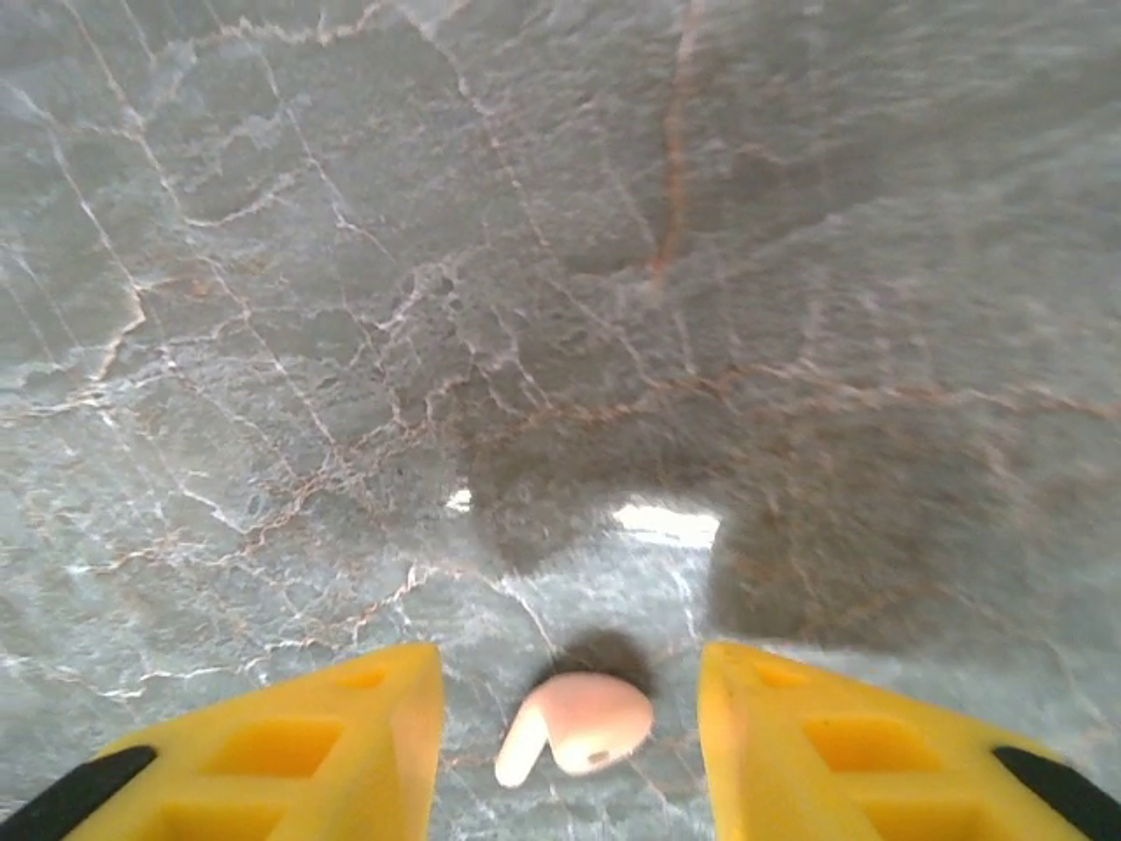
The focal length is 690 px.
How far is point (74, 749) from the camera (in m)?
0.152
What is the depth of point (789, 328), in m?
0.081
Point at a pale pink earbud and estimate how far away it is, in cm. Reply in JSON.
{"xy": [592, 719], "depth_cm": 10.7}
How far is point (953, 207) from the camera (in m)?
0.073
